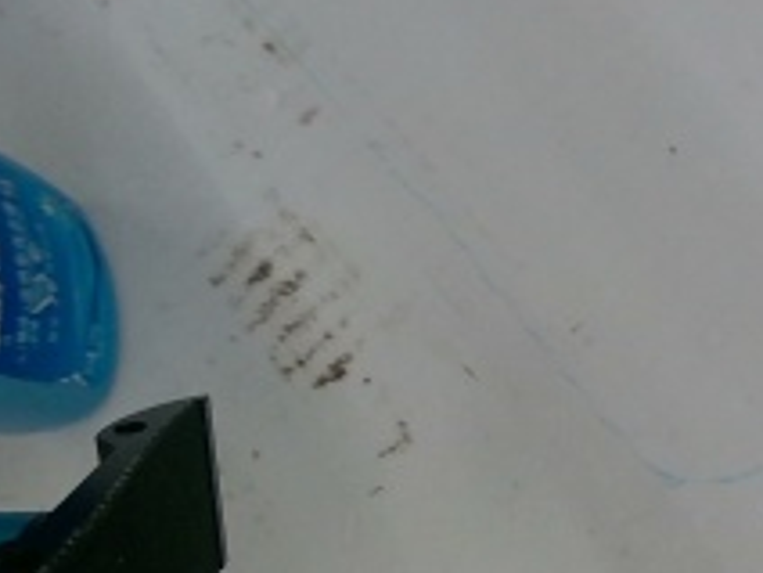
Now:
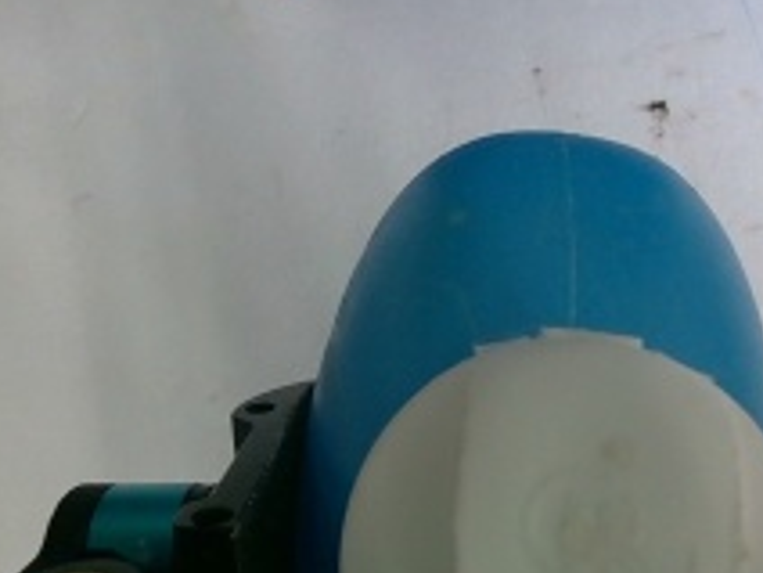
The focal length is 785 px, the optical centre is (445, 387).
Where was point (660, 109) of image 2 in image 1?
out of view
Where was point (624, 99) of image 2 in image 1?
out of view
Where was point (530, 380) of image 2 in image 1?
out of view
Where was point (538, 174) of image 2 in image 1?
moved
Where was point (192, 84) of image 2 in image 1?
out of view
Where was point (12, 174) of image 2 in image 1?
out of view
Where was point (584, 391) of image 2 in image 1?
out of view
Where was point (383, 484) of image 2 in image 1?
out of view
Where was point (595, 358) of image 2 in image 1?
out of view
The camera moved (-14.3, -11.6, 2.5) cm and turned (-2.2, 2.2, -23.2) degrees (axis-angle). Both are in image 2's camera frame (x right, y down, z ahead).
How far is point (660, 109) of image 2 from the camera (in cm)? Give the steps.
In image 1: out of view, so can't triangulate
Depth ≈ 26.5 cm
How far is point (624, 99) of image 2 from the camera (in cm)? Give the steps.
In image 1: out of view, so can't triangulate
Depth ≈ 26.5 cm
